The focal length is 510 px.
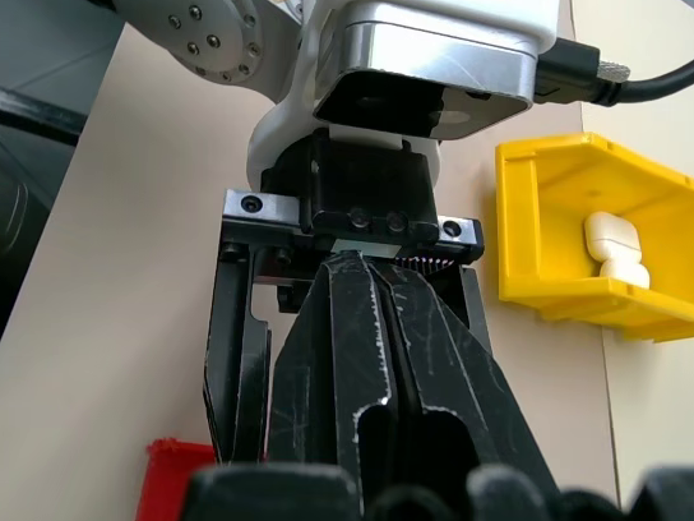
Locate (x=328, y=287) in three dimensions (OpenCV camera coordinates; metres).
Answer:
(-0.003, 0.004, 0.077)

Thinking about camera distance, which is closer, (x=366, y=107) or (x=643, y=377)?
(x=366, y=107)

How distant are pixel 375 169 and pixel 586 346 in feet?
0.997

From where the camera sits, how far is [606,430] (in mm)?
362

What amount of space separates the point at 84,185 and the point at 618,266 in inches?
14.21

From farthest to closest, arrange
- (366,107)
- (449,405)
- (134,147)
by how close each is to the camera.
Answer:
(134,147), (366,107), (449,405)

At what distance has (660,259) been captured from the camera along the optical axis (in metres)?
0.396

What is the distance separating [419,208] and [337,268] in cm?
6.1

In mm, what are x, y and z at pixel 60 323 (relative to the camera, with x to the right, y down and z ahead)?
(-135, 30, 233)

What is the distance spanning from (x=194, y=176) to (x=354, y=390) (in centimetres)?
24.7

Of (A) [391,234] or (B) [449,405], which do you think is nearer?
(B) [449,405]

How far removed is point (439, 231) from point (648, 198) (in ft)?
1.022

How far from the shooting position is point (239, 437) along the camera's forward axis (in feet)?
0.371

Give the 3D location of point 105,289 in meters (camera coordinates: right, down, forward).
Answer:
(-0.120, 0.014, 0.246)

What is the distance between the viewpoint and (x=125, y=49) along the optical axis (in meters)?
0.284

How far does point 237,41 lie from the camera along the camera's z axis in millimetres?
186

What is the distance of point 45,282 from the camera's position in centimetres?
23.4

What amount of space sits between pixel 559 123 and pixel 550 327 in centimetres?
18.3

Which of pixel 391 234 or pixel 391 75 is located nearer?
pixel 391 75

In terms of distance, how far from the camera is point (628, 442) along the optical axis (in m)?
0.368

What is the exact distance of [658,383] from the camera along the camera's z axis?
15.73 inches

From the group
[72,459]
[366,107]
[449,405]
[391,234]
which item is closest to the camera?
[449,405]

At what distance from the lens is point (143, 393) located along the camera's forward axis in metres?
0.240
